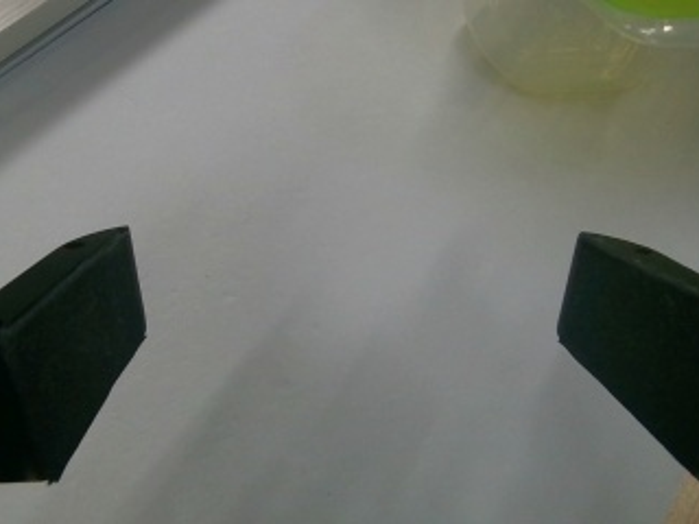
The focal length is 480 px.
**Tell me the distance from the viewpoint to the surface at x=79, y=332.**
7.5cm

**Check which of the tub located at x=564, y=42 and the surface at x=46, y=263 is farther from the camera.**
The tub located at x=564, y=42

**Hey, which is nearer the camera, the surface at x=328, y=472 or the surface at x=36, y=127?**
The surface at x=328, y=472

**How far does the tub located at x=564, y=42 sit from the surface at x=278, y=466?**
18.8cm

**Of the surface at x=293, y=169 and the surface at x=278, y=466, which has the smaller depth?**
The surface at x=278, y=466

